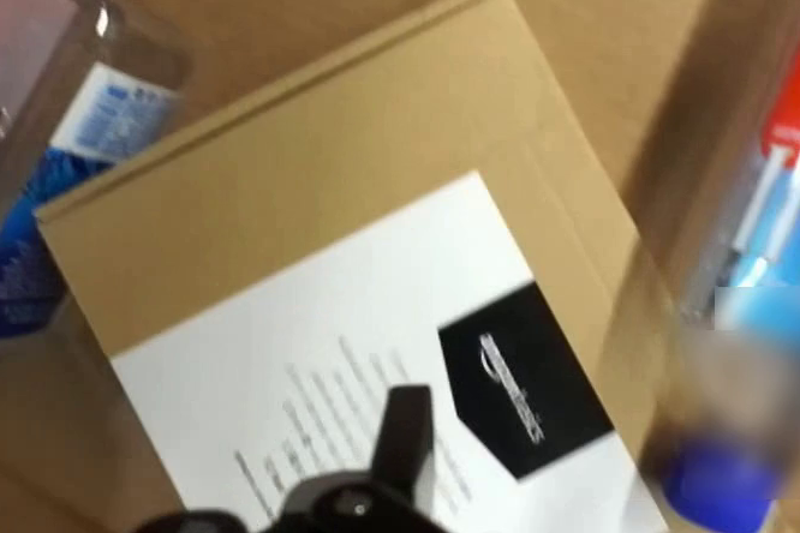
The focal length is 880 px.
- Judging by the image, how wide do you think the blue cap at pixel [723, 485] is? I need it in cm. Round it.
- 3 centimetres or so.
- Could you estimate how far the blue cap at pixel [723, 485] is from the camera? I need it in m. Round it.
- Roughly 0.26 metres.
